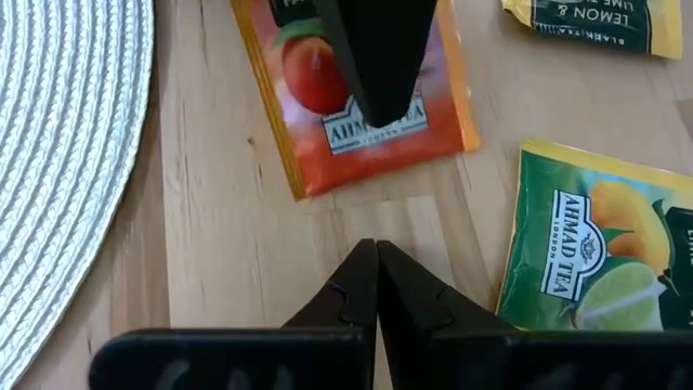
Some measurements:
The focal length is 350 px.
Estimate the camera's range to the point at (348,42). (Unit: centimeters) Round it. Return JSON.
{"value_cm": 8}

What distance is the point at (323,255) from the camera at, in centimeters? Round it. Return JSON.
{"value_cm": 10}

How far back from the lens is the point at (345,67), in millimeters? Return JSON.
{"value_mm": 89}

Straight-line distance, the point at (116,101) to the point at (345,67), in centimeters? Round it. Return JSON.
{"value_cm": 8}

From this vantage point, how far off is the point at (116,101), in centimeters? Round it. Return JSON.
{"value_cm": 11}

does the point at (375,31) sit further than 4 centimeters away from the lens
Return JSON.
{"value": true}

